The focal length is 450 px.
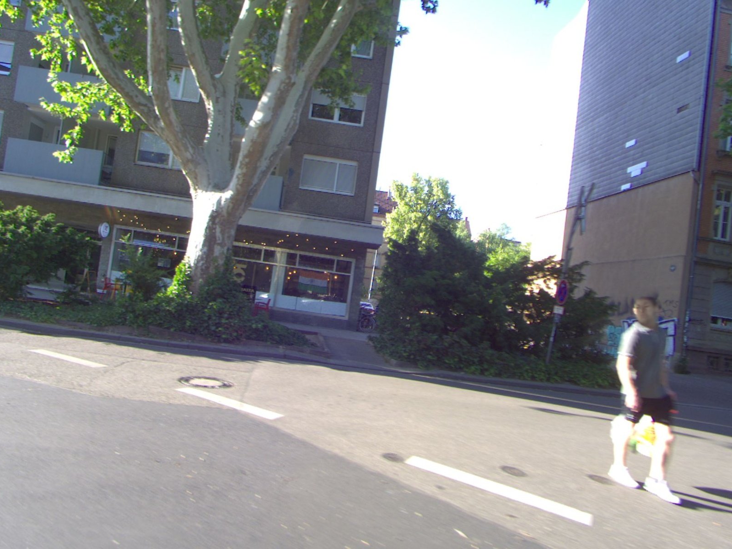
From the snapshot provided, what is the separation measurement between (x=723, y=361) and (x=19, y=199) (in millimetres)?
29736

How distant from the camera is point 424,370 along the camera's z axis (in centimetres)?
1027

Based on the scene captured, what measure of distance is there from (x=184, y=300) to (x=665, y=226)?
20.8 meters

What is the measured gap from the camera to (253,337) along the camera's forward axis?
9.87 m

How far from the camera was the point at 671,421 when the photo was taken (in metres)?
4.42

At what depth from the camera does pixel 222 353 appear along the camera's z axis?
366 inches

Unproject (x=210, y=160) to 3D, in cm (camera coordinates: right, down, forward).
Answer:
(-368, -258, 1057)

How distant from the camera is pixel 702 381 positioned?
17414 millimetres

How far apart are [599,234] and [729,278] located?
21.0 ft

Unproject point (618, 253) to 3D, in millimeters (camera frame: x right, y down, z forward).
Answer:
(12722, -1026, 23509)

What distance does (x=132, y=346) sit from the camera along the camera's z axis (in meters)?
8.56

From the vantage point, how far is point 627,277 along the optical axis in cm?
2254

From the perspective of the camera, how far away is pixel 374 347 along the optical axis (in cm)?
1276

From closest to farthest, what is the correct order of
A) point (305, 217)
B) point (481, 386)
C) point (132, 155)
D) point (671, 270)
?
point (481, 386), point (305, 217), point (132, 155), point (671, 270)

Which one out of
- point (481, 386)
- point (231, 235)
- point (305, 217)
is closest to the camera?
point (481, 386)

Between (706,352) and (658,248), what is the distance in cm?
467

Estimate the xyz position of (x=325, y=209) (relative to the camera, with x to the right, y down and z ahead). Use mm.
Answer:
(-1643, -2544, 18325)

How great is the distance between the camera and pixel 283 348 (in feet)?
32.6

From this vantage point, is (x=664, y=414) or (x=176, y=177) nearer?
(x=664, y=414)

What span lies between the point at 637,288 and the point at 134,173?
22.9 m

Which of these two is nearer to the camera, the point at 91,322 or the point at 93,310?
the point at 91,322

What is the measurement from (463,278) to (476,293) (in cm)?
134

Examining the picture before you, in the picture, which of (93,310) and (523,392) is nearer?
(523,392)
